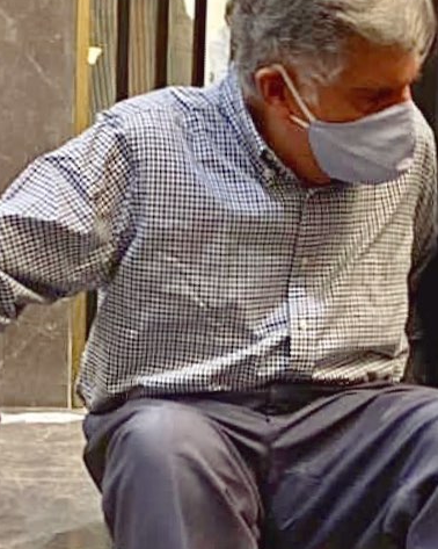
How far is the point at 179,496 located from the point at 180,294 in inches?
12.5

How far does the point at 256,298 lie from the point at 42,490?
643mm

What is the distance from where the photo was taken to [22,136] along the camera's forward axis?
8.95 ft

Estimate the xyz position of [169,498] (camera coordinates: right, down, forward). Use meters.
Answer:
(-0.05, 0.23, 1.41)

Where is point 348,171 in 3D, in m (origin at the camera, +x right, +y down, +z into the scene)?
(0.15, -0.12, 1.63)

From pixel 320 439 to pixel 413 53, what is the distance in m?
0.47

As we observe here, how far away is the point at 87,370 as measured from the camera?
69.2 inches

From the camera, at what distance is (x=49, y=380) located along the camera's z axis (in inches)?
110

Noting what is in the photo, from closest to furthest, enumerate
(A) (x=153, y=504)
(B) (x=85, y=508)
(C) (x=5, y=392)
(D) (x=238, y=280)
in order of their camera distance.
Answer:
(A) (x=153, y=504)
(D) (x=238, y=280)
(B) (x=85, y=508)
(C) (x=5, y=392)

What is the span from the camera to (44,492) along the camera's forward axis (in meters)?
2.13

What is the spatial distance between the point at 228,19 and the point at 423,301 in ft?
1.92

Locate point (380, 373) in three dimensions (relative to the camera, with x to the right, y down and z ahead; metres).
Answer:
(0.21, 0.13, 1.78)

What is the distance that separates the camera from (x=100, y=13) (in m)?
2.86

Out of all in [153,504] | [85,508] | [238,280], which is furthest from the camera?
[85,508]

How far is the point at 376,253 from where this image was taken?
1.77m

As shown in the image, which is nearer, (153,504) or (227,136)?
(153,504)

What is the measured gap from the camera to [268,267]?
1685mm

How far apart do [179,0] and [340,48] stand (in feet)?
5.13

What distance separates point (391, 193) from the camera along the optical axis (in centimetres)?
180

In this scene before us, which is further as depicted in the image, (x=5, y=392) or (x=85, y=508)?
(x=5, y=392)

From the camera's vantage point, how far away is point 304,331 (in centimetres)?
168

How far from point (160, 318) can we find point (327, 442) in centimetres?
25
